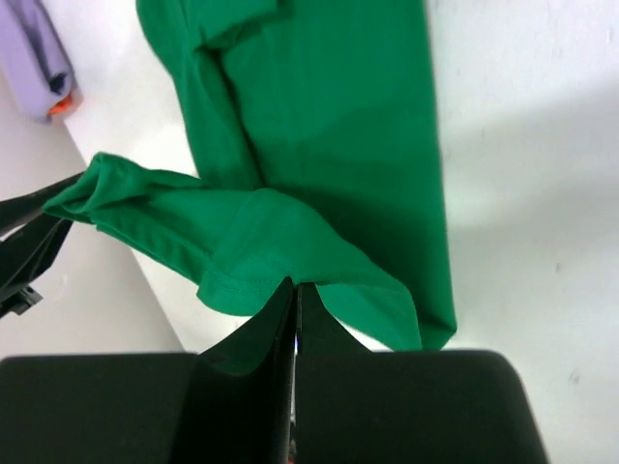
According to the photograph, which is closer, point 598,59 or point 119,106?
point 598,59

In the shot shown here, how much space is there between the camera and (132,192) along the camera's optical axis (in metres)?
0.216

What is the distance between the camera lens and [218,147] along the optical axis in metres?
0.276

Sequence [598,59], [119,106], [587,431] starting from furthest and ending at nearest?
[119,106]
[587,431]
[598,59]

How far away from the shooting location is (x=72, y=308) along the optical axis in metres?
0.674

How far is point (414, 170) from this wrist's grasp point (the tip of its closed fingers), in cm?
8.9

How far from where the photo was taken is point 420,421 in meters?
0.030

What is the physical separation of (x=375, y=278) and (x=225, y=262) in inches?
3.06

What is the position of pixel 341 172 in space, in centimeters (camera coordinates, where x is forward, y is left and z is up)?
(22.6, -1.8, 3.7)

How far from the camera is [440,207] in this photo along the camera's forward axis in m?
0.192

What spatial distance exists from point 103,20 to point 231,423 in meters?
0.439

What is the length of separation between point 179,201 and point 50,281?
596 mm

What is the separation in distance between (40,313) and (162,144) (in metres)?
0.464

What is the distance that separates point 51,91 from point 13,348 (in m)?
0.424

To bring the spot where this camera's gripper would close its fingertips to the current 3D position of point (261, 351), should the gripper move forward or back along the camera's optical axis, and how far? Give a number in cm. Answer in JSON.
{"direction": "back", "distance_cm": 7.0}

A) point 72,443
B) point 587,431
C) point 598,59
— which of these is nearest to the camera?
point 72,443

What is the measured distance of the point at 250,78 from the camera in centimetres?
24.4

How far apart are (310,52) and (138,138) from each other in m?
0.292

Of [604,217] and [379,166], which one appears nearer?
[604,217]

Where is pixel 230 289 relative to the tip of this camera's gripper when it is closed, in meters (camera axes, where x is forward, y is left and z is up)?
(0.049, 0.037, -0.009)

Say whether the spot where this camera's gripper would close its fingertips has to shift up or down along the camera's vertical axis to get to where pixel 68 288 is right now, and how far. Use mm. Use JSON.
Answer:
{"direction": "down", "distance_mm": 76}

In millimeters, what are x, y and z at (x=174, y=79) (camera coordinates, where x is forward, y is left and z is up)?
(291, 105, 120)

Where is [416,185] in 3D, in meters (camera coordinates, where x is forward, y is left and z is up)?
(0.195, -0.054, 0.026)

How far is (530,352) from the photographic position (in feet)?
0.631

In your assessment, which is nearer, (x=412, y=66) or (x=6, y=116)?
(x=412, y=66)

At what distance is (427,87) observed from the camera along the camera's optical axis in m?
0.171

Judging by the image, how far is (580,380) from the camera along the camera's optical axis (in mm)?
179
